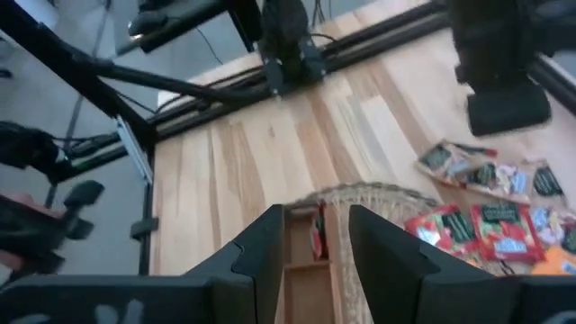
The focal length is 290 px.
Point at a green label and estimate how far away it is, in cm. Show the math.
Pixel: (546, 185)
Edge pixels: (537, 169), (552, 196)
Size in the image = √((552 − 537)² + (196 − 169)²) = 31 px
Real size ≈ 3.9 cm
Distance from the camera = focal length × real size ÷ size in the image = 290 × 3.9 ÷ 31 = 36.5 cm
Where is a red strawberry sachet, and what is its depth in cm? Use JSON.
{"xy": [508, 242], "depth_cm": 36.5}
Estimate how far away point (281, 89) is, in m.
0.614
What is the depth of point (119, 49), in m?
0.840
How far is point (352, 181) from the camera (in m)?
0.480
